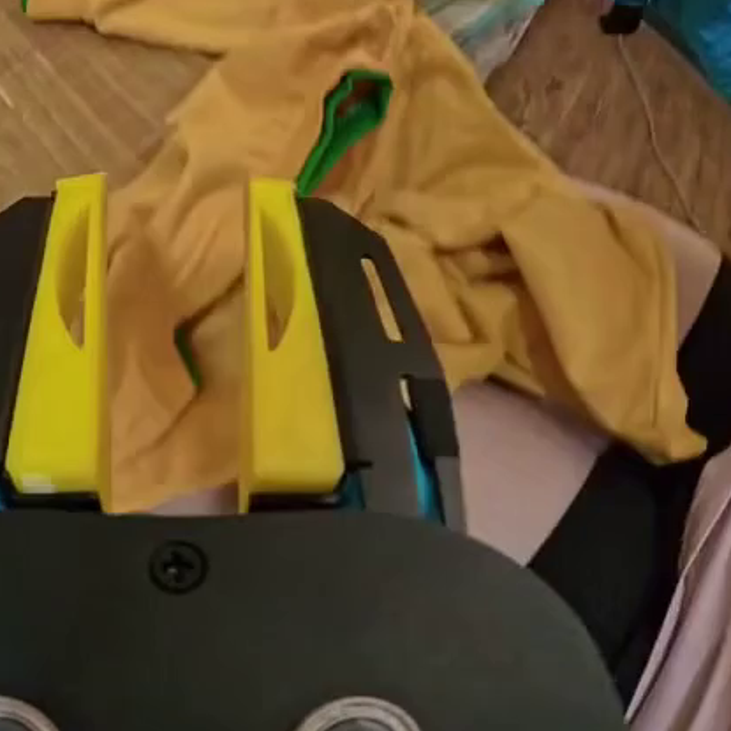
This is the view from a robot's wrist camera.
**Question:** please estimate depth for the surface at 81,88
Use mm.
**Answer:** 255 millimetres

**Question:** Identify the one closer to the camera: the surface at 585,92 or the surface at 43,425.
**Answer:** the surface at 43,425

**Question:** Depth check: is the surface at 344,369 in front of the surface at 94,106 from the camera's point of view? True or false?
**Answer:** true

